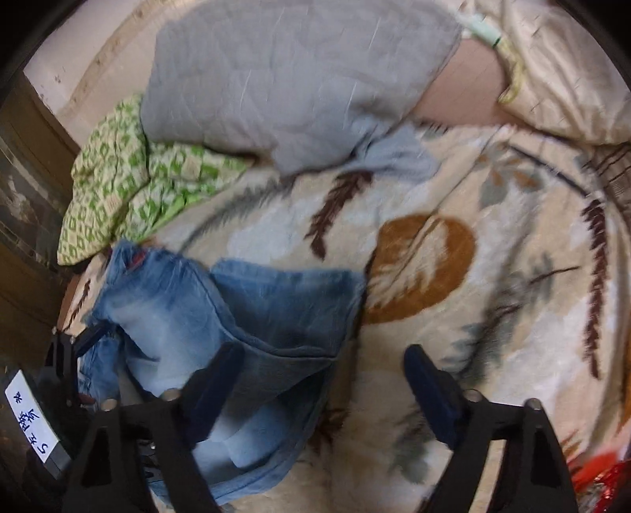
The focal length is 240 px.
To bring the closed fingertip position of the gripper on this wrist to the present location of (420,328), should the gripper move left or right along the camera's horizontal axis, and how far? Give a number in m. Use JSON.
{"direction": "right", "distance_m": 0.079}

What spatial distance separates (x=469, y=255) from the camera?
191 mm

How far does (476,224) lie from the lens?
20.2 cm

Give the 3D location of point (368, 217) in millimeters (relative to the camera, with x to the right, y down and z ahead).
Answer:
(50, -61, 241)

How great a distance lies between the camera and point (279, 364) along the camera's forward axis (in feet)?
0.532

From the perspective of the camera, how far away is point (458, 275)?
186 mm

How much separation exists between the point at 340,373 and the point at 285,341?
0.176ft

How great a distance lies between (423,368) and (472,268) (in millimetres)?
142

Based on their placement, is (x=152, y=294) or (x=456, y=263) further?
(x=152, y=294)

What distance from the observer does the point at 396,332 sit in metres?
0.179

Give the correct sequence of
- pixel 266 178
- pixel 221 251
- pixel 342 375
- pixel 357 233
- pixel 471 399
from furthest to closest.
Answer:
pixel 266 178, pixel 221 251, pixel 357 233, pixel 342 375, pixel 471 399

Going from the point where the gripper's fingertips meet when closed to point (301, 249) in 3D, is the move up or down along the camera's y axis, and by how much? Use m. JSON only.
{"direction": "up", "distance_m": 0.064}

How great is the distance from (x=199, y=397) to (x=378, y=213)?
0.227m

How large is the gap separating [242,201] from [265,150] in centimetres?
8.6

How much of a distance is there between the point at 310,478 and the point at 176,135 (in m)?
0.491

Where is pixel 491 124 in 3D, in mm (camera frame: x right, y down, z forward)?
(281, -247, 259)

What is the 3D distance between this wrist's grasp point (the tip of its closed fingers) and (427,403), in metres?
0.066

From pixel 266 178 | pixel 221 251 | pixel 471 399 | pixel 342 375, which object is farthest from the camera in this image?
pixel 266 178

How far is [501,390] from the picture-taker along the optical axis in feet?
0.428

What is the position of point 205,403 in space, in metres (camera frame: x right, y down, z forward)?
(-0.040, 0.045, 0.070)

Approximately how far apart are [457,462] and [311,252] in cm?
21.8

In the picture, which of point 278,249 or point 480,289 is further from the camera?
point 278,249

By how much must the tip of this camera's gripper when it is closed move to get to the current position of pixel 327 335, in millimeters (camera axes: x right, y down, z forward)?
(6, 10, 59)

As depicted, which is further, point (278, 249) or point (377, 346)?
point (278, 249)

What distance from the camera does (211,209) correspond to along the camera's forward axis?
1.107 feet

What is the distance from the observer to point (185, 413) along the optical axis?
0.062 meters

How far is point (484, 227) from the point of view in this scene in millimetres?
198
